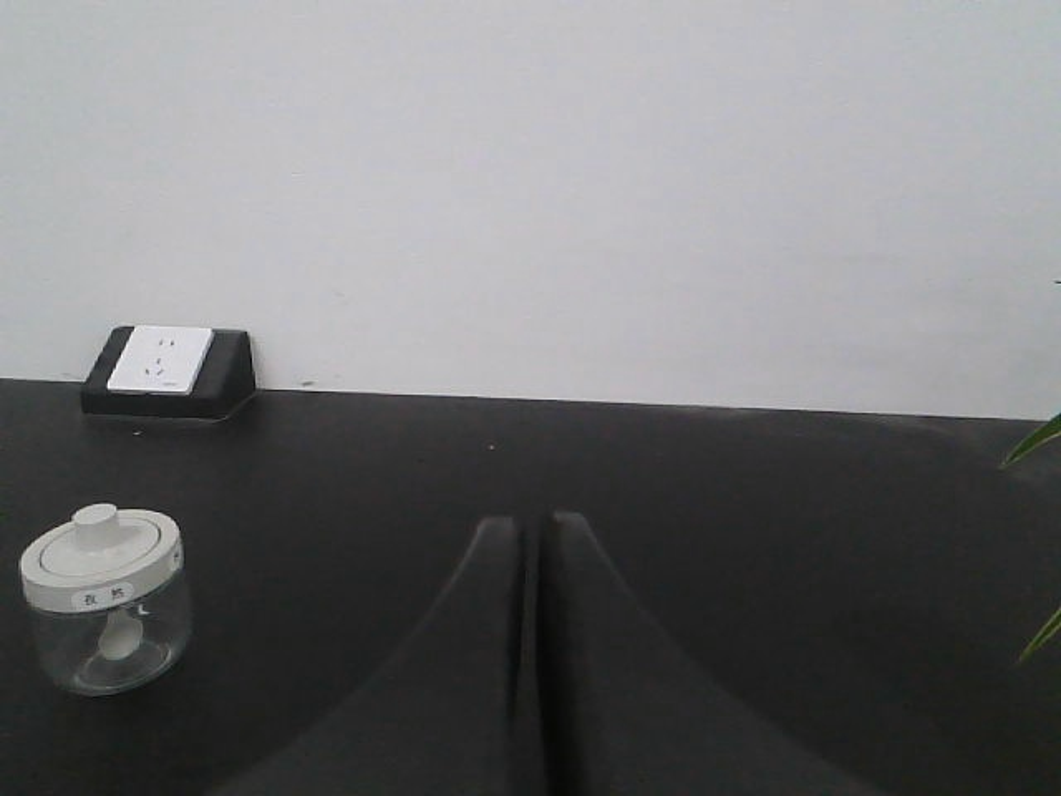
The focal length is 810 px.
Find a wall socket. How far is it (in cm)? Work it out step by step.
Position in the image: (159, 360)
Opposite edges: (117, 358), (203, 361)
Size in pixels = √((203 − 117)² + (361 − 358)²) = 86 px
Actual size ≈ 9.0 cm
Distance = focal length × actual size ÷ size in pixels = 810 × 9.0 ÷ 86 = 84.8 cm
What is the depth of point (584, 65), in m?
0.77
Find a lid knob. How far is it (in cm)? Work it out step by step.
Position in the image: (96, 531)
Opposite edges: (89, 505), (103, 548)
Size in pixels = √((103 − 89)² + (548 − 505)²) = 45 px
Actual size ≈ 2.6 cm
Distance = focal length × actual size ÷ size in pixels = 810 × 2.6 ÷ 45 = 46.8 cm
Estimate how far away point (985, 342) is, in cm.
85.3
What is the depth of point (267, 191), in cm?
83.9
